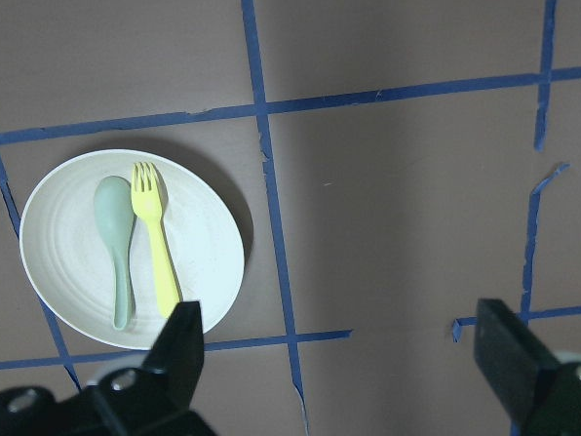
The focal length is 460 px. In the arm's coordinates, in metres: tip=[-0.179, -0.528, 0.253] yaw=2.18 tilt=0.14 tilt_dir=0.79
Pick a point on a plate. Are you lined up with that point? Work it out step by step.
Plate: pixel (66, 260)
Going straight down, the gripper lands at: (317, 148)
Offset right in the picture: about -0.239 m
Offset up in the picture: about -0.105 m
Picture right, in the arm's axes = (cos(yaw), sin(yaw)) = (cos(2.18), sin(2.18)) = (-0.572, 0.820)
Picture up, in the arm's axes = (-sin(yaw), cos(yaw)) = (-0.820, -0.572)
Move = offset right * picture right + offset up * picture up = -0.239 * (-0.572, 0.820) + (-0.105) * (-0.820, -0.572) = (0.223, -0.136) m
Target = tip + move = (-0.179, -0.528) + (0.223, -0.136) = (0.044, -0.664) m
Length of the move = sqrt(0.223^2 + (-0.136)^2) = 0.261 m
Lined up (within 0.02 m)? 0.261 >= 0.02, so no
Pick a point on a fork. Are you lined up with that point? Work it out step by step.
Fork: pixel (144, 187)
Going straight down, the gripper lands at: (317, 148)
Offset right in the picture: about -0.149 m
Offset up in the picture: about -0.029 m
Picture right, in the arm's axes = (cos(yaw), sin(yaw)) = (cos(2.18), sin(2.18)) = (-0.572, 0.820)
Picture up, in the arm's axes = (-sin(yaw), cos(yaw)) = (-0.820, -0.572)
Move = offset right * picture right + offset up * picture up = -0.149 * (-0.572, 0.820) + (-0.029) * (-0.820, -0.572) = (0.109, -0.106) m
Target = tip + move = (-0.179, -0.528) + (0.109, -0.106) = (-0.070, -0.634) m
Length of the move = sqrt(0.109^2 + (-0.106)^2) = 0.152 m
Lined up (within 0.02 m)? 0.152 >= 0.02, so no
